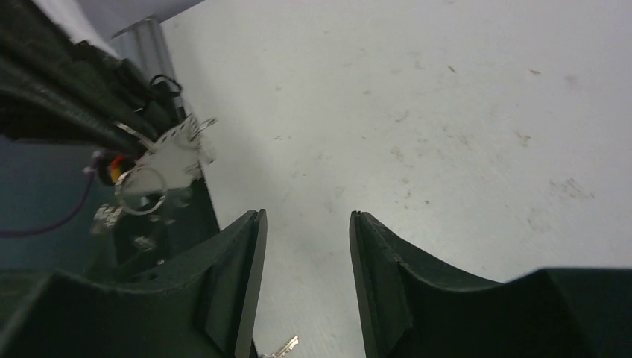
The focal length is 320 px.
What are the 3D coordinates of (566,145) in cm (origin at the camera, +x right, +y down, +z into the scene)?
(26.5, -3.5, 33.4)

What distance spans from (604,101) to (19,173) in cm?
79.7

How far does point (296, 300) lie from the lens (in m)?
0.33

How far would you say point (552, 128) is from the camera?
0.34 metres

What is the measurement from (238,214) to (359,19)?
0.34 m

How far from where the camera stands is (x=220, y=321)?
7.8 centimetres

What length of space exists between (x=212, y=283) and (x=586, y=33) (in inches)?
20.17

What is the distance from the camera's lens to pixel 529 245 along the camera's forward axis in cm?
30.2

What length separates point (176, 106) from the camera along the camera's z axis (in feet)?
1.60

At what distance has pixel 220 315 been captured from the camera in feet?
0.26

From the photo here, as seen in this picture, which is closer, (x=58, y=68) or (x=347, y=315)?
(x=58, y=68)

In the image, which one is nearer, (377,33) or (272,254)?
(272,254)

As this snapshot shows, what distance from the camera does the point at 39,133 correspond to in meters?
0.15

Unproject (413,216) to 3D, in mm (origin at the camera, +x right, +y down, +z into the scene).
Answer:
(104, 40, 338)

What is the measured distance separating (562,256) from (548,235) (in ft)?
0.07

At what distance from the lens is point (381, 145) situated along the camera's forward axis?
38.3cm

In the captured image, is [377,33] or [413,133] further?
[377,33]

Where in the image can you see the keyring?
[179,153]
